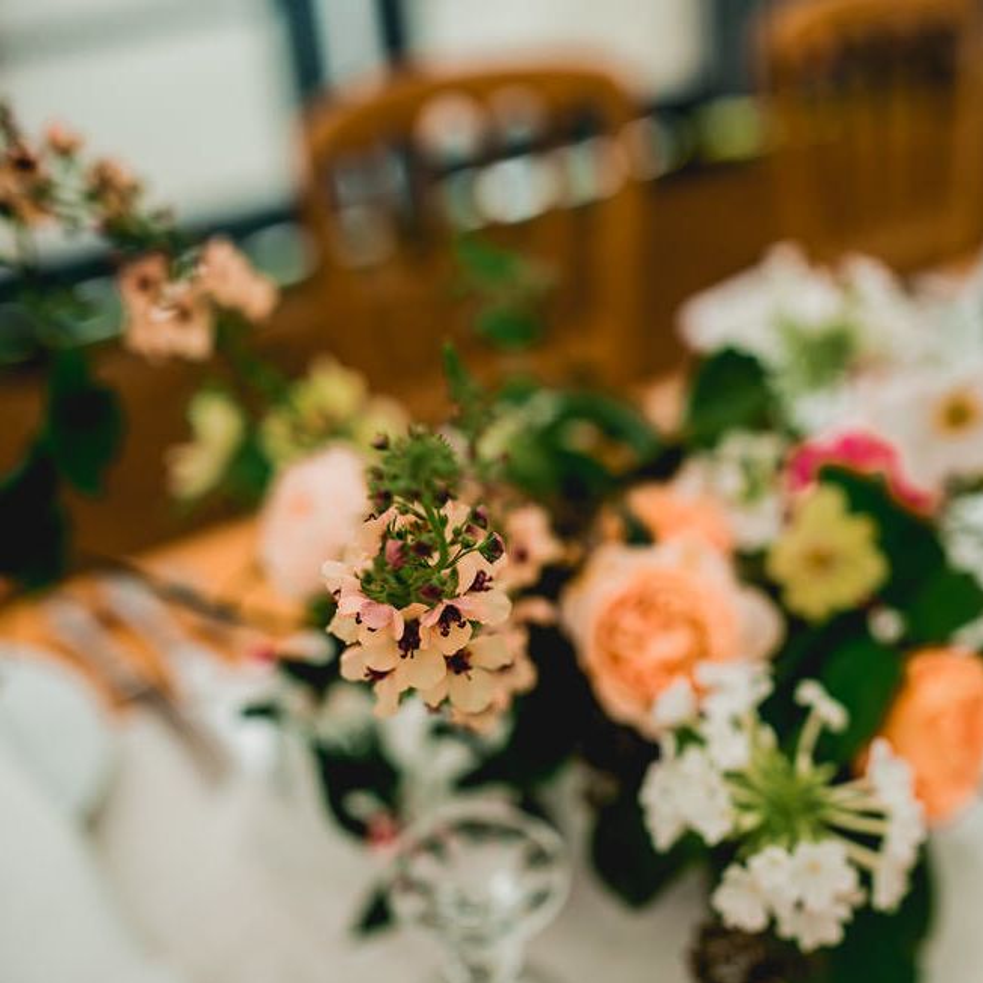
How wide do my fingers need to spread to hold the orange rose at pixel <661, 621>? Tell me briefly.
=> Something like 7.1 centimetres.
